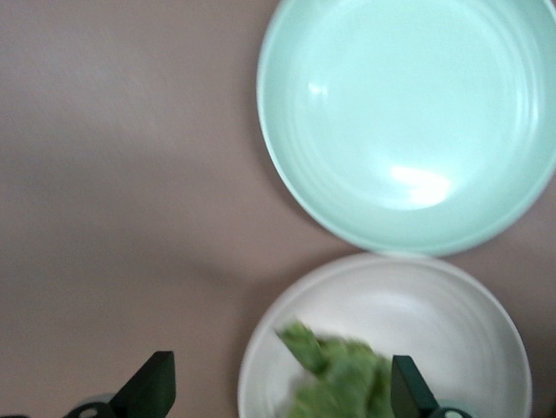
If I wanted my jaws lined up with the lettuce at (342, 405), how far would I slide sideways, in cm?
Should be 3.4 cm to the right.
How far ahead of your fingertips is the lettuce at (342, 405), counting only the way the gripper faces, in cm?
Still 7.8 cm.
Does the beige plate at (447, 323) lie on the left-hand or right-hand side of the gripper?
I'd say right.
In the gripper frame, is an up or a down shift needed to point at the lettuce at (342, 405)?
Shift down.
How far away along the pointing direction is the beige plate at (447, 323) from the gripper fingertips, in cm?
About 9.4 cm.
